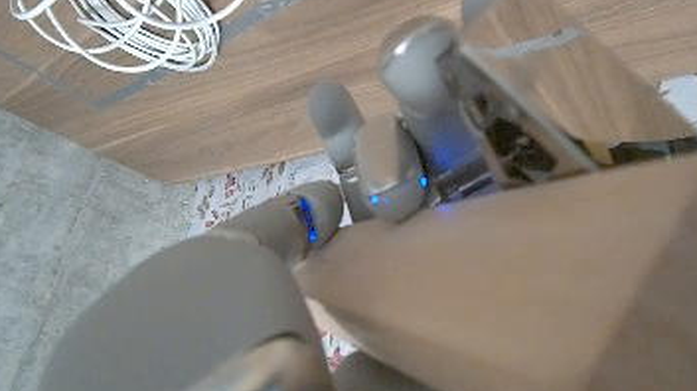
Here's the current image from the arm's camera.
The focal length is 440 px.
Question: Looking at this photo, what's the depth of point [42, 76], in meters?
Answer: 0.674m

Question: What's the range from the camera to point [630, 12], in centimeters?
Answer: 37.4cm

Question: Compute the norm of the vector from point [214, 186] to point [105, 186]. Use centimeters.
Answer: 22.1cm

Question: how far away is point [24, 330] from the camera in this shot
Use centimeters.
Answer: 81.6cm

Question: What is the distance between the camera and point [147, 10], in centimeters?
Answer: 46.5cm

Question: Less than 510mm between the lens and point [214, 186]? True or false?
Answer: false

